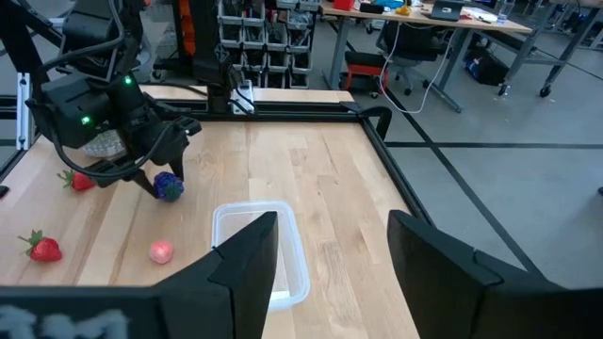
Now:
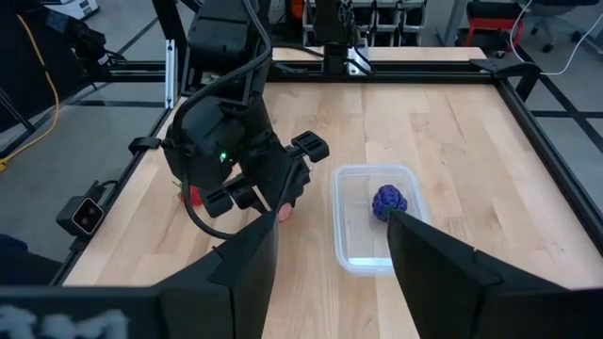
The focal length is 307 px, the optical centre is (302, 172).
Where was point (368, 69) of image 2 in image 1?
[251, 109]
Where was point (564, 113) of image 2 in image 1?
[424, 144]
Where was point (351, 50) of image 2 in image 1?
[234, 91]
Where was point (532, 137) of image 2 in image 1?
[388, 167]
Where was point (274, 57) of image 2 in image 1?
[156, 95]
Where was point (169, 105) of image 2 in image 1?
[21, 146]
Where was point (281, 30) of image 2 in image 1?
[173, 65]
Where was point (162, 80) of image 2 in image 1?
[13, 117]
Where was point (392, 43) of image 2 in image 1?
[283, 83]
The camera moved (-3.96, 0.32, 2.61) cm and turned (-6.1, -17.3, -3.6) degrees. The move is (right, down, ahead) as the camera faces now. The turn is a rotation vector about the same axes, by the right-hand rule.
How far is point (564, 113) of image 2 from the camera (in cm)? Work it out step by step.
Match in image 1: (424, 144)
Lens distortion: small
Without the rotation = (424, 144) rotated by (6.1, 17.3, 3.6) degrees = (557, 114)
Parallax in x = 557 - 564 = -7 px, too small to triangulate
Depth: about 192.8 cm
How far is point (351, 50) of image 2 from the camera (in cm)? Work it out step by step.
Match in image 1: (234, 91)
Lens distortion: small
Without the rotation = (234, 91) rotated by (6.1, 17.3, 3.6) degrees = (333, 55)
Parallax in x = 333 - 351 = -18 px
Pixels from centre = 333 - 302 = 31 px
Depth = (focal length * move right - pixels from centre * move ahead) / parallax = (307 * (-3.96) - 31 * 2.61) / (-18) = (-1215.72 - 80.91) / (-18) = -1296.63 / (-18) = 72.0 cm
